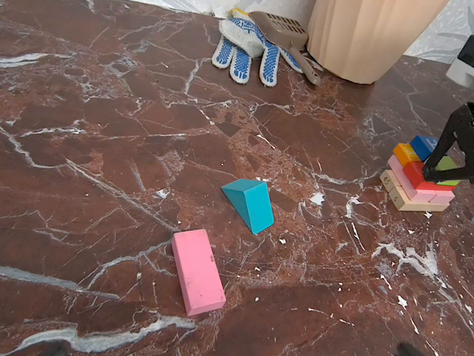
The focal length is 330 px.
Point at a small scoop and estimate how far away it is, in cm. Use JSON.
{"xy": [283, 32], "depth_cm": 55.9}
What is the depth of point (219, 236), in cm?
30.6
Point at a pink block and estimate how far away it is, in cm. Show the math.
Position in the image: (201, 287)
Endpoints: (187, 231), (207, 310)
Apparent size = √((207 - 187)² + (310 - 231)²) = 81 px
Real size ≈ 6.2 cm
Distance = focal length · real size / apparent size = 330 · 6.2 / 81 = 25.3 cm
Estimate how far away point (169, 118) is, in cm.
38.4
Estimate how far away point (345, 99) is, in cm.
53.6
